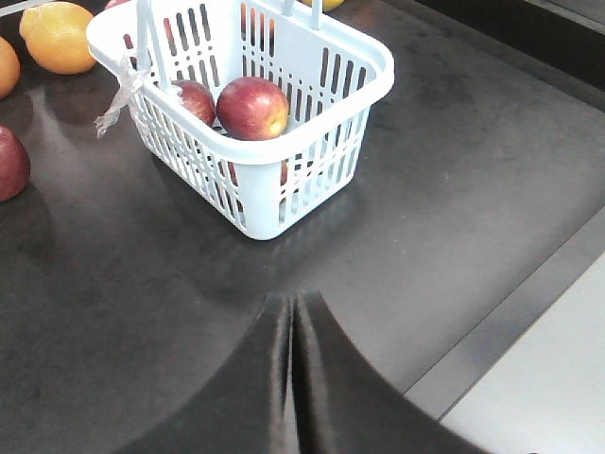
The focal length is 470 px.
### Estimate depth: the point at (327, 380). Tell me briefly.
About 3.0 inches.

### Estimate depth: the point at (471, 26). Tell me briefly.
About 29.3 inches.

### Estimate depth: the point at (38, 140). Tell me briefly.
About 22.2 inches.

